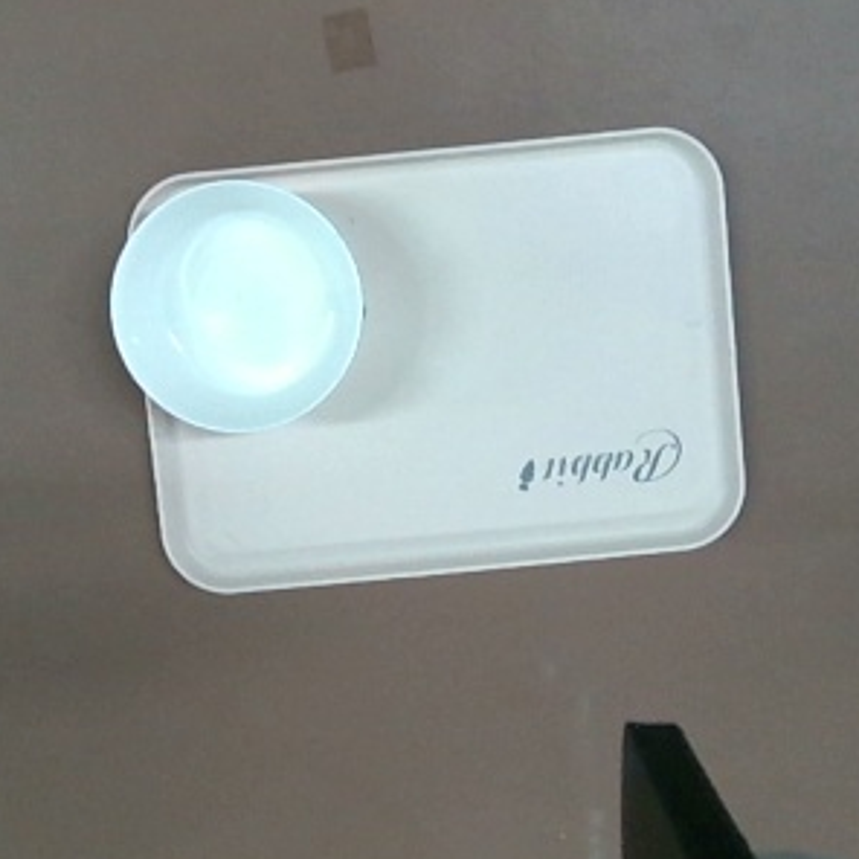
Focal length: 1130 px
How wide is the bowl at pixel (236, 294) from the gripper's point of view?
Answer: roughly 12.1 cm
